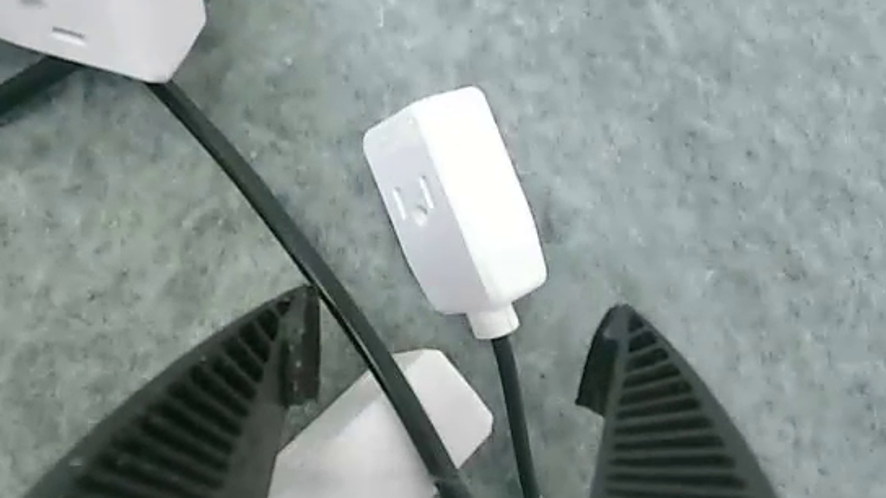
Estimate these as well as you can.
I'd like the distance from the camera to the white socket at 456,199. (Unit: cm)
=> 15.9 centimeters
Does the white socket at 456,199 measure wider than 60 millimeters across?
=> Nope
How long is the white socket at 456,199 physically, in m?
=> 0.058 meters
